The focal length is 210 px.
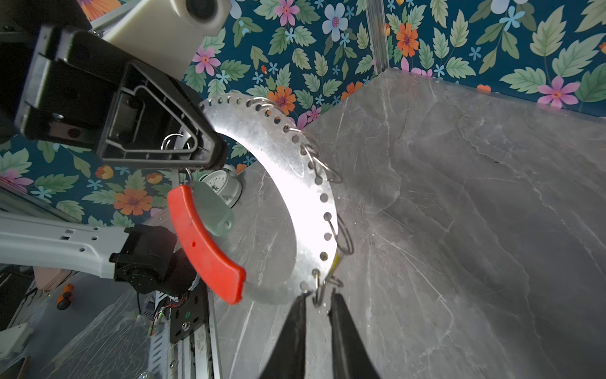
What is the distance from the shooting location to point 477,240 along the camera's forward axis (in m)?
0.307

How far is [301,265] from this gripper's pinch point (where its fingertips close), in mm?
17

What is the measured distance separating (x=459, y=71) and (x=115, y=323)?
0.954 meters

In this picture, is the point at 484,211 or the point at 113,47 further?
the point at 484,211

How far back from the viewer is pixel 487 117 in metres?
0.438

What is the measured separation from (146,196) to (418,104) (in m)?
0.793

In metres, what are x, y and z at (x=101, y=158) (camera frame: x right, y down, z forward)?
(-0.140, -0.015, 0.137)

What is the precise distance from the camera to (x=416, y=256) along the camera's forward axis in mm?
323

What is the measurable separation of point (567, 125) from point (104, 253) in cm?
77.0

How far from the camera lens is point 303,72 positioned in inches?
26.33

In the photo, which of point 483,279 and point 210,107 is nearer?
point 210,107

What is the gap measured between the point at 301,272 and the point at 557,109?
0.581 metres

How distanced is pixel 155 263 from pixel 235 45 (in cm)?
50.6

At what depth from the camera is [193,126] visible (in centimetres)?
13.4

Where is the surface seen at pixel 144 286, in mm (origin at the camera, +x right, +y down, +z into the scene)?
(-287, 161, 351)

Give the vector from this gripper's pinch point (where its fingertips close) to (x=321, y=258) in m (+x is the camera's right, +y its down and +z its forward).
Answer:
(0.003, -0.018, 0.003)

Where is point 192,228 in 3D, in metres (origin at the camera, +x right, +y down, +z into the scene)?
(-0.074, 0.025, 0.125)

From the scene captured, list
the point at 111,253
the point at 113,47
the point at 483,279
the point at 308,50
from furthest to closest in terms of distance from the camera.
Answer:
1. the point at 308,50
2. the point at 111,253
3. the point at 483,279
4. the point at 113,47

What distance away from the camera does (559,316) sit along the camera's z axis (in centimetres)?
23.3

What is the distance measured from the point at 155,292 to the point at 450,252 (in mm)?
566

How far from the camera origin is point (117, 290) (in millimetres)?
500

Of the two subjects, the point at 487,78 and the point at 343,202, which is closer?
the point at 343,202

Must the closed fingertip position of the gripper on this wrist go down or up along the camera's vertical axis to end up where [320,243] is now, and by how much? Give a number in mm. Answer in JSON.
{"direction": "up", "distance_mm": 25}

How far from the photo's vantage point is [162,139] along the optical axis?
0.153 metres

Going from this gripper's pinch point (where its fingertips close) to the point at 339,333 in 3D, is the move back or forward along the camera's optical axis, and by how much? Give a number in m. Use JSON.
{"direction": "back", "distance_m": 0.021}

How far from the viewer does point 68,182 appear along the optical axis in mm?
525

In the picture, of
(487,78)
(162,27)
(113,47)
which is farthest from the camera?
(487,78)
